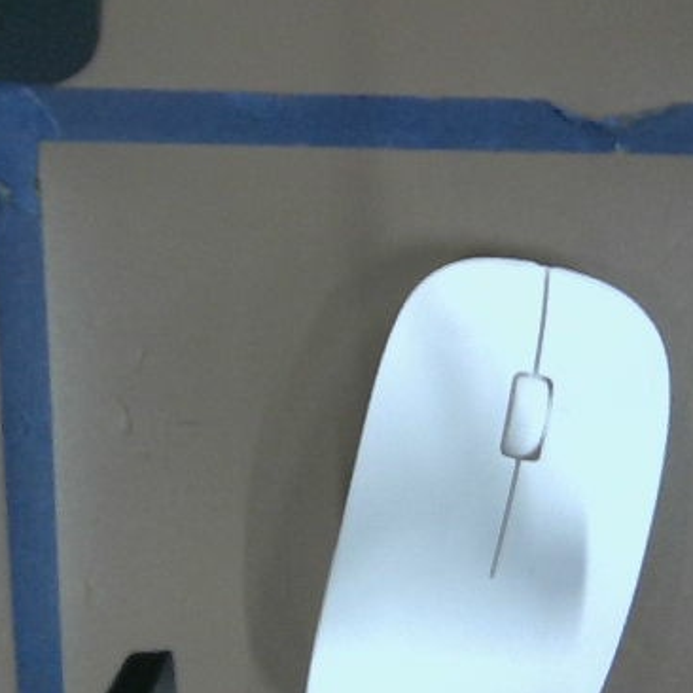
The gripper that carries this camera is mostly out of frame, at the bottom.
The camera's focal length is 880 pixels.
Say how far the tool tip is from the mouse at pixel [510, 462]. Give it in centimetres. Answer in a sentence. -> Measured from the fingertips, the mouse at pixel [510, 462] is 4.0 centimetres away.
